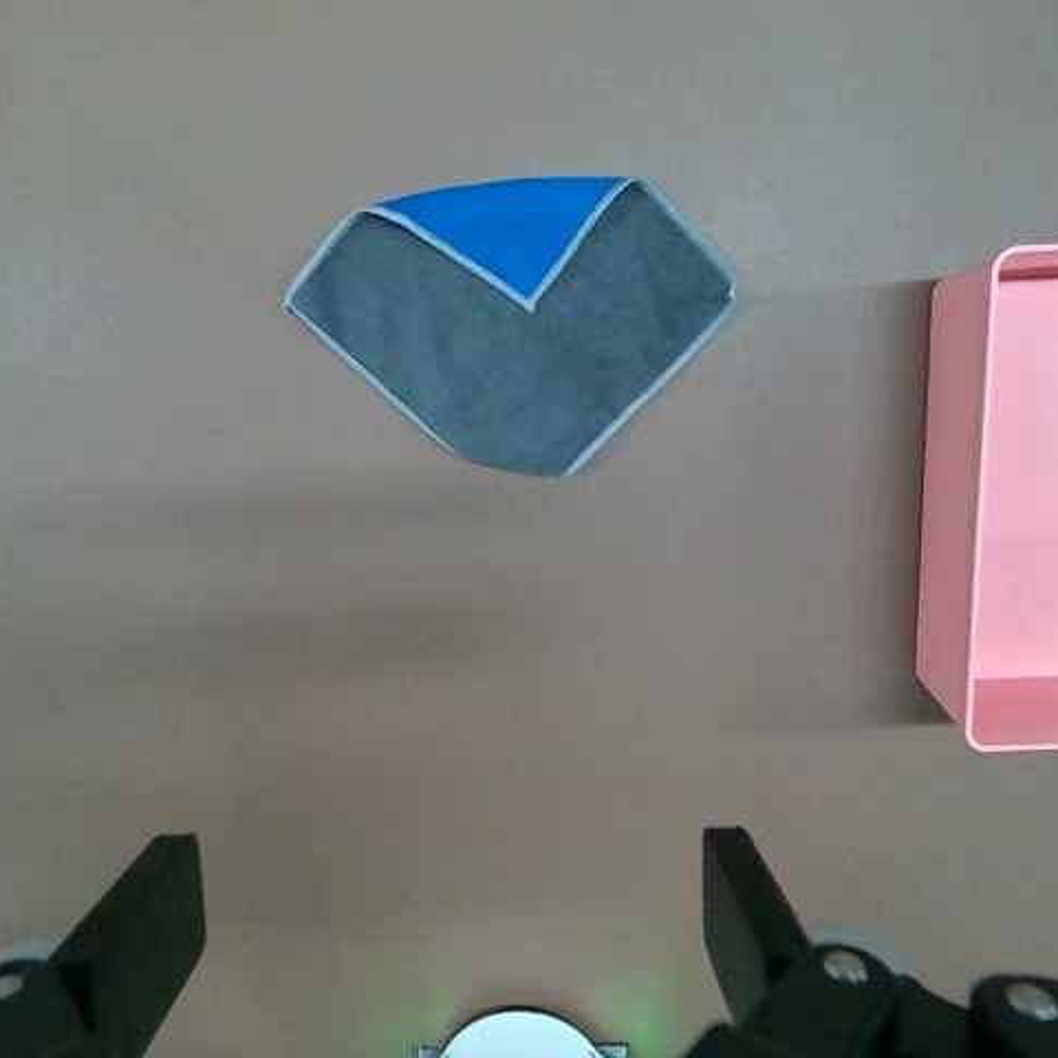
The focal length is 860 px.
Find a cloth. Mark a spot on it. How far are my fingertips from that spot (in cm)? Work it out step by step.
Where the fingertips would meet: at (455, 843), depth ~ 16.4 cm
Cloth: at (519, 314), depth ~ 61.1 cm
Ahead = object depth - fingertip depth = 61.1 - 16.4 = 44.7 cm
Right of the fingertips ~ 1.6 cm
Down from the fingertips ~ -21.6 cm
Total distance = sqrt(ahead**2 + right**2 + down**2) = sqrt(44.7**2 + 1.6**2 + (-21.6)**2) = 49.7 cm
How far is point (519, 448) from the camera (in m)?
0.63
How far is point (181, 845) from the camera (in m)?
0.14
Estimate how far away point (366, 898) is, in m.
0.71
